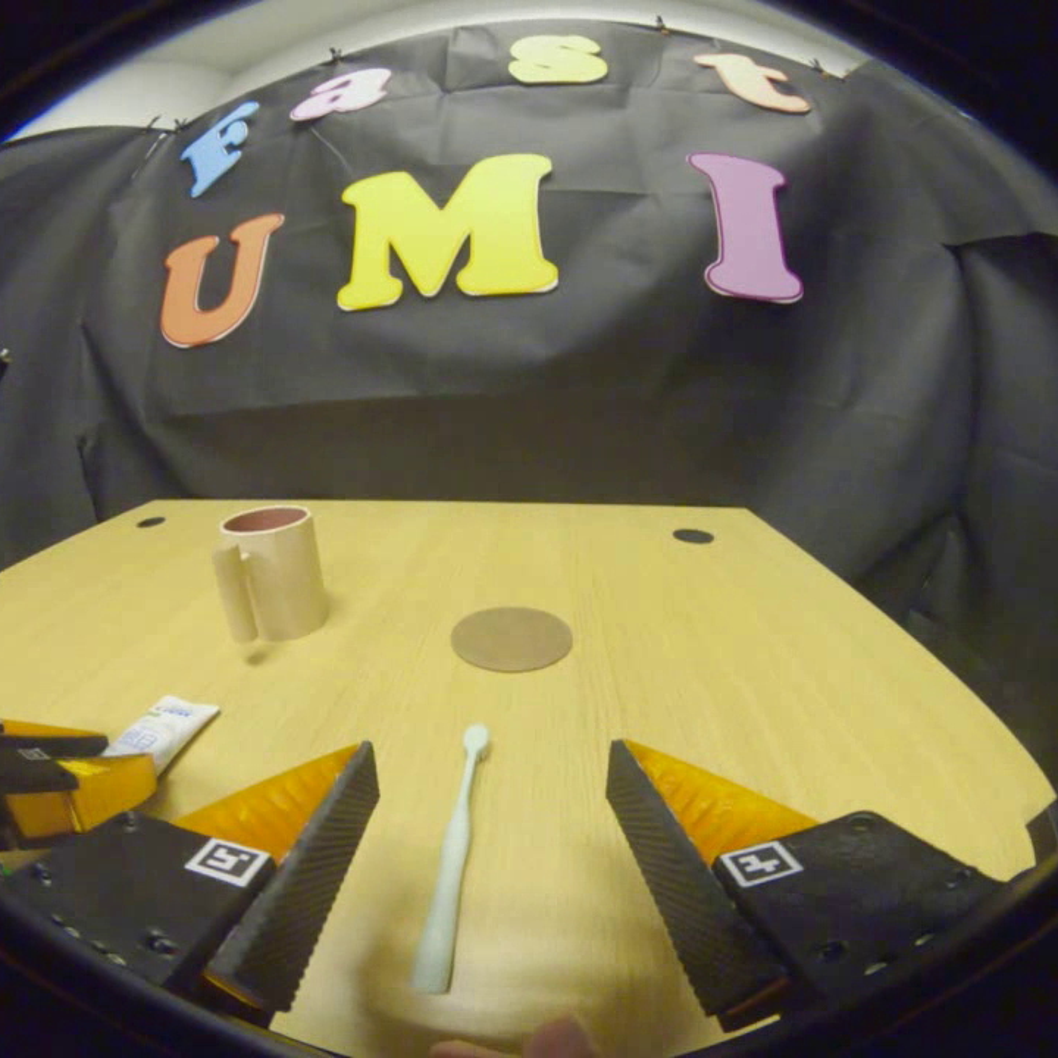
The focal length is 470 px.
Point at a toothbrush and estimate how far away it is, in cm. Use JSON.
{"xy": [453, 867], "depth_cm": 15.3}
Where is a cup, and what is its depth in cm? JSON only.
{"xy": [274, 572], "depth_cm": 31.5}
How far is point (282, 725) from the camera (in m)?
0.24
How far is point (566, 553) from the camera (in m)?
0.52
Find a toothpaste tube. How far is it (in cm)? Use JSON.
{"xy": [168, 723], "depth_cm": 21.5}
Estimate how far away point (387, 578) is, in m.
0.46
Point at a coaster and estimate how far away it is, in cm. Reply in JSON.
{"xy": [512, 639], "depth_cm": 34.7}
